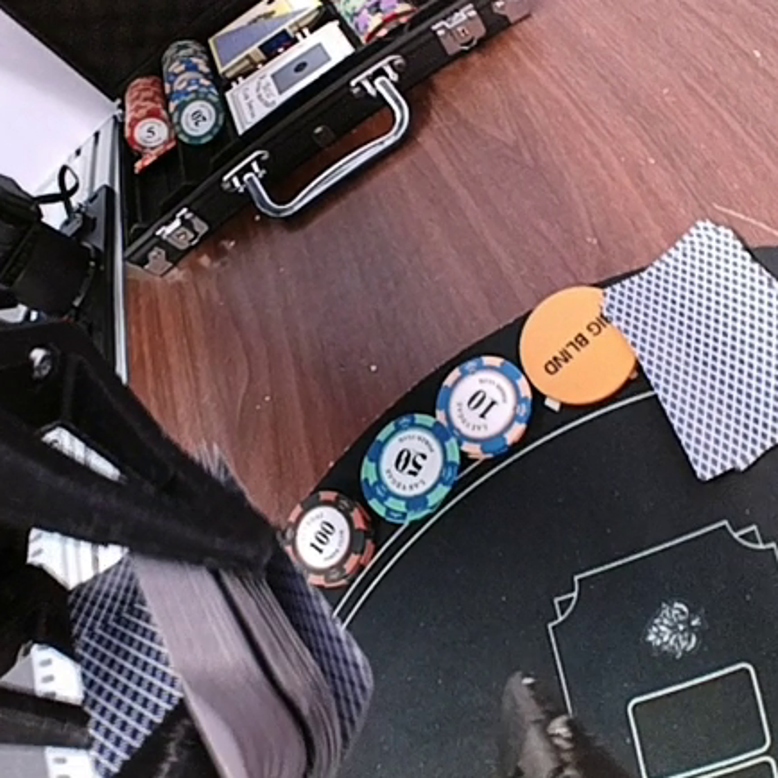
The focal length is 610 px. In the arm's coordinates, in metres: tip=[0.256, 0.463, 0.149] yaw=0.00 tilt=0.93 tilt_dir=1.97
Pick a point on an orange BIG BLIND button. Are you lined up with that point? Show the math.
Orange BIG BLIND button: pixel (578, 359)
Where the gripper would land if lowered straight down: (368, 715)
Error right in the picture ≈ 0.028 m
Error up in the picture ≈ 0.113 m
Picture right, in the arm's axes = (cos(yaw), sin(yaw)) = (cos(0.00), sin(0.00)) = (1.000, 0.000)
Picture up, in the arm's axes = (-sin(yaw), cos(yaw)) = (0.000, 1.000)
Move = error right × picture right + error up × picture up = 0.028 × (1.000, 0.000) + 0.113 × (0.000, 1.000) = (0.028, 0.113) m
New position = tip + move = (0.256, 0.463) + (0.028, 0.113) = (0.284, 0.576) m
Length of the move = √(0.028² + 0.113²) = 0.116 m
Lined up (within 0.02 m)? 0.116 ≥ 0.02, so no
